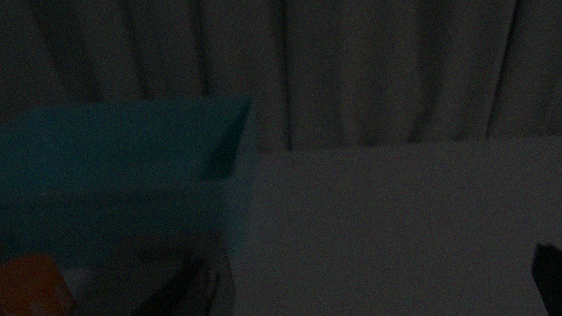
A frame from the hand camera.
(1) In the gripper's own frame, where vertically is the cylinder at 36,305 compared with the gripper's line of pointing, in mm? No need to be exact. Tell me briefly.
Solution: I'd say 174 millimetres down.
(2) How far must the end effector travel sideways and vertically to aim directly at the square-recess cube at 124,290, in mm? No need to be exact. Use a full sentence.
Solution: 160 millimetres to the left and 161 millimetres down should do it.
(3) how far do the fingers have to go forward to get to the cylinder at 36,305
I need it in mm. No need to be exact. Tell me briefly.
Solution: That'd be 137 millimetres.
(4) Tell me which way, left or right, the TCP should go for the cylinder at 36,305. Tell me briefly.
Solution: Left, that's it.
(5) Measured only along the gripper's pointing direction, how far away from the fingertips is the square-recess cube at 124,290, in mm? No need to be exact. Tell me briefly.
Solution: Approx. 140 millimetres.
